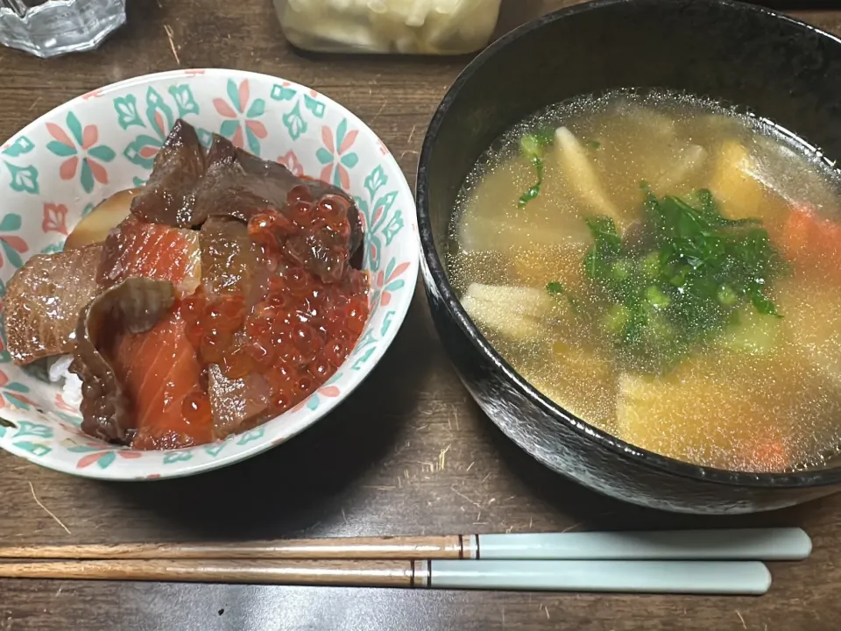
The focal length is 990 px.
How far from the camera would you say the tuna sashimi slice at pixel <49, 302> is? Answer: It's 29.0 cm away.
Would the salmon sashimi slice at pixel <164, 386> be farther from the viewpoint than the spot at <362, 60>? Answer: no
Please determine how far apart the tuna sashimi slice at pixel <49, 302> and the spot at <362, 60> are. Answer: It's about 15.3 cm.
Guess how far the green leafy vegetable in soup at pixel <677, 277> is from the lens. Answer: Approximately 28.3 cm.
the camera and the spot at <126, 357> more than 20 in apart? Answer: no
